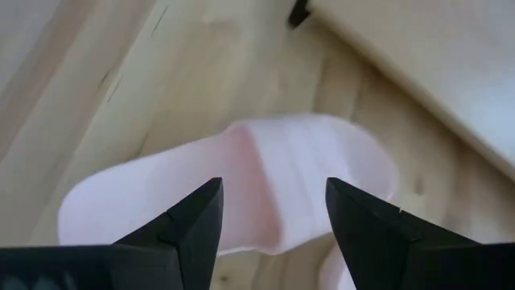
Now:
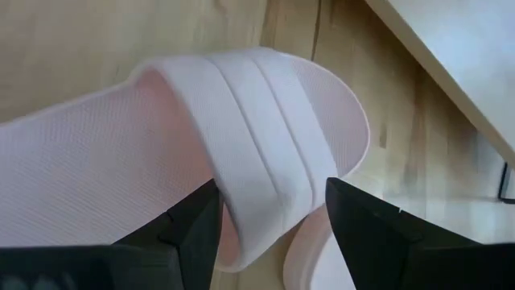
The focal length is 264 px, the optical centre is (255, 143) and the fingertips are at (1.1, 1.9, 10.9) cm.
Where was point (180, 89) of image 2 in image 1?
[256, 139]
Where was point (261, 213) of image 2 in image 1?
[301, 216]
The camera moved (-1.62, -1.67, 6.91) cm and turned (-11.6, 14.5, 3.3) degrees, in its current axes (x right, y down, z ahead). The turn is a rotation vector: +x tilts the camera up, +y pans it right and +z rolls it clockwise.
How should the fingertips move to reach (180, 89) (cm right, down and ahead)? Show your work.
Match in image 1: (256, 139)
Lens distortion: small
Corrected for the turn = (256, 139) rotated by (11.6, -14.5, -3.3) degrees = (185, 85)
Shift in x = 185 - 180 = 5 px, too small to triangulate
Depth ~ 10.5 cm
Right of the camera = (x - centre x) * depth / focal length = (180 - 255) * 10.5 / 264 = -3.0 cm
Down from the camera = (y - centre y) * depth / focal length = (89 - 143) * 10.5 / 264 = -2.1 cm
From the fingertips = (right, down, depth) - fingertips = (-3.0, -2.1, 10.5) - (1.1, 1.9, 10.9) = (-4.1, -4.0, -0.4) cm
Between the fingers? no
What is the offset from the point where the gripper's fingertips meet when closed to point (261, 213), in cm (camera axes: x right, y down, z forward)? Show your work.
Match in image 1: (301, 216)
Lens distortion: small
Corrected for the turn = (301, 216) rotated by (11.6, -14.5, -3.3) degrees = (236, 159)
Shift in y = 159 - 213 = -54 px
Pixels from centre = 159 - 143 = 16 px
Depth = (focal length * move down - pixels from centre * move ahead) / shift = (264 * (-1.67) - 16 * 6.91) / (-54) = (-440.88 - 110.56) / (-54) = -551.44 / (-54) = 10.2 cm
Right of the camera = (x - centre x) * depth / focal length = (261 - 255) * 10.2 / 264 = 0.2 cm
Down from the camera = (y - centre y) * depth / focal length = (213 - 143) * 10.2 / 264 = 2.7 cm
From the fingertips = (right, down, depth) - fingertips = (0.2, 2.7, 10.2) - (1.1, 1.9, 10.9) = (-0.9, 0.8, -0.7) cm
Between the fingers? yes
